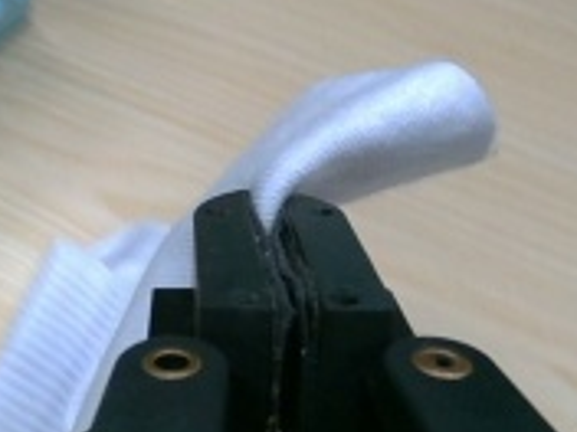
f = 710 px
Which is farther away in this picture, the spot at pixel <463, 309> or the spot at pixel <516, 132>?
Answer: spot at pixel <516, 132>
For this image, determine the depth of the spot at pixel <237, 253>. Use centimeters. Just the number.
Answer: 9.1
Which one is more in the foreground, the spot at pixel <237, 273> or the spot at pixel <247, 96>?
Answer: spot at pixel <237, 273>
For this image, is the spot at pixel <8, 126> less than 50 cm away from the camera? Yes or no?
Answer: yes
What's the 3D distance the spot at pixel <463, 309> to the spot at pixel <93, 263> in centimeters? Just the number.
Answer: 12.6
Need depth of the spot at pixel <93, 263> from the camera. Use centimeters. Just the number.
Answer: 18.8
